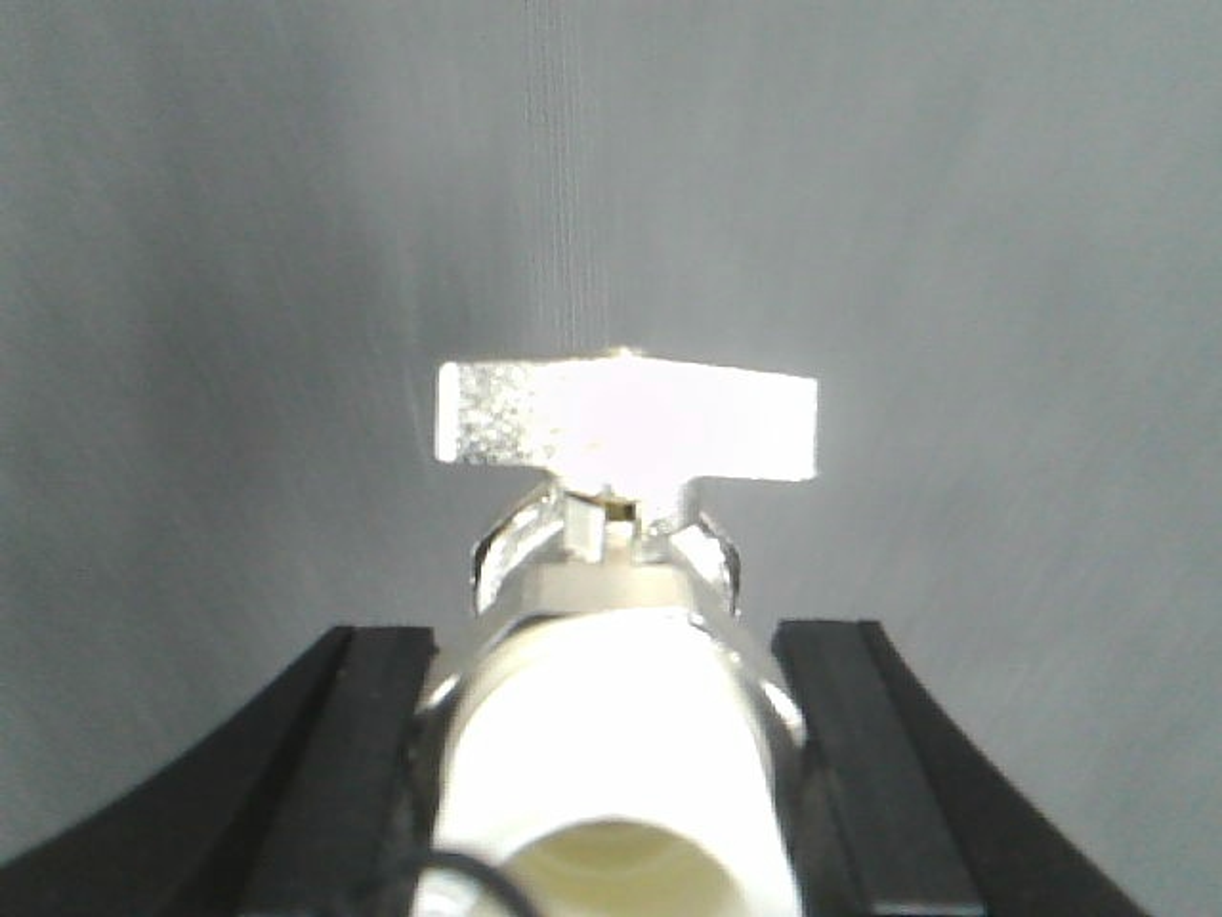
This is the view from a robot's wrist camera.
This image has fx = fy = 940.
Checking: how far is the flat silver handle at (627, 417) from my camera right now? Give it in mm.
Somewhere near 115 mm.
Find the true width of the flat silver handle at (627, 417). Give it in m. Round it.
Maybe 0.02 m.
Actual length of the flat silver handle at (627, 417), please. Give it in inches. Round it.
2 in.
